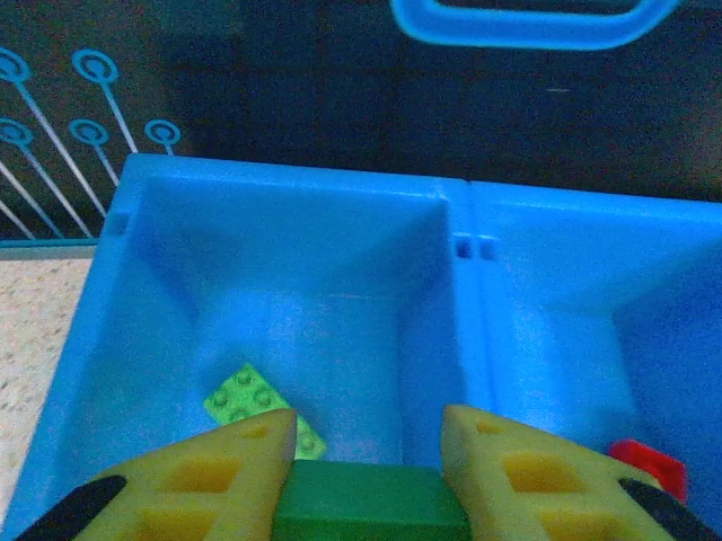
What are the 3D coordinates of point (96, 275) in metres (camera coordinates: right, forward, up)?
(-0.100, 0.164, -0.002)

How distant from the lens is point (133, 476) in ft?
0.206

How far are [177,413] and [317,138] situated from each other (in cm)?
17.0

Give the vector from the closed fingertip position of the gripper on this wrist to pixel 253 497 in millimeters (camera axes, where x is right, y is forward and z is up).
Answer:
(-16, -33, 3)

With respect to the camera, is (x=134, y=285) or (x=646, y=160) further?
(x=646, y=160)

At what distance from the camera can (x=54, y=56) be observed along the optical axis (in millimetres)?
191

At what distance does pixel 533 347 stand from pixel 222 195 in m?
0.213

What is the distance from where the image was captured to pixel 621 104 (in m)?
0.249

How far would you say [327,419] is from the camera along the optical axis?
25.2 cm

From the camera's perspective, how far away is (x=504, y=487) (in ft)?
0.197

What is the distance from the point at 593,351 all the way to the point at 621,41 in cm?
18.5

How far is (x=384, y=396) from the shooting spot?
0.261m

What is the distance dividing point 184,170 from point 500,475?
0.175 metres

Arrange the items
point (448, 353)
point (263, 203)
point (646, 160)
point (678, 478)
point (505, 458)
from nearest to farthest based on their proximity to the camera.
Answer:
point (505, 458) → point (448, 353) → point (263, 203) → point (678, 478) → point (646, 160)

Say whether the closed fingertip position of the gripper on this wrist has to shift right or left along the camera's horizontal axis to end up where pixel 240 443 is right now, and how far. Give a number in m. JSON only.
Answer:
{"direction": "left", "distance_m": 0.021}

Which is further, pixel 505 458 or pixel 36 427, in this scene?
pixel 36 427

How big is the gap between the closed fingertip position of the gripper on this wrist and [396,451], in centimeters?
17.1

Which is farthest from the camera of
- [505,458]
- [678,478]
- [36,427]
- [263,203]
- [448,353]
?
[678,478]

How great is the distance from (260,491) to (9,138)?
0.835 ft

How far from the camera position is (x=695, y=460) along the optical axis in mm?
236

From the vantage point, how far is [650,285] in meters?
0.255

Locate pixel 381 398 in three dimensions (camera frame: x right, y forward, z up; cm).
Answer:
(1.2, 26.1, -7.6)

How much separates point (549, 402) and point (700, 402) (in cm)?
7.6

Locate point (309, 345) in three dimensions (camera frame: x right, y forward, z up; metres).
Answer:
(-0.031, 0.270, -0.046)

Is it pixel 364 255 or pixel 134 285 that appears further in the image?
pixel 364 255

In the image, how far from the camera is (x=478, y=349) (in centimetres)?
16.7

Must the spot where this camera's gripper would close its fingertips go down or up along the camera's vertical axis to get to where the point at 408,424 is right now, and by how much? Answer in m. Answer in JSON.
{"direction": "down", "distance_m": 0.050}
